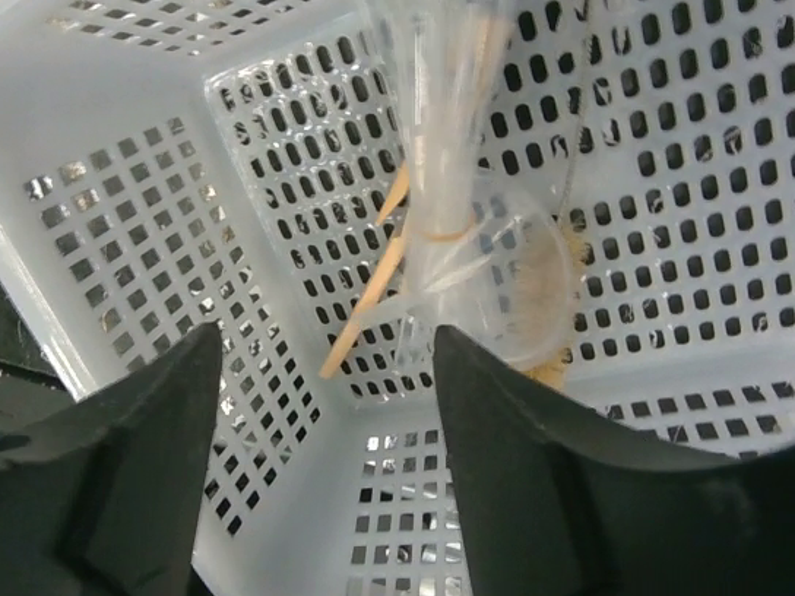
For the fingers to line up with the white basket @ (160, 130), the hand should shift 2.7 inches left.
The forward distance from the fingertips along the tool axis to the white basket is 4.3 inches.
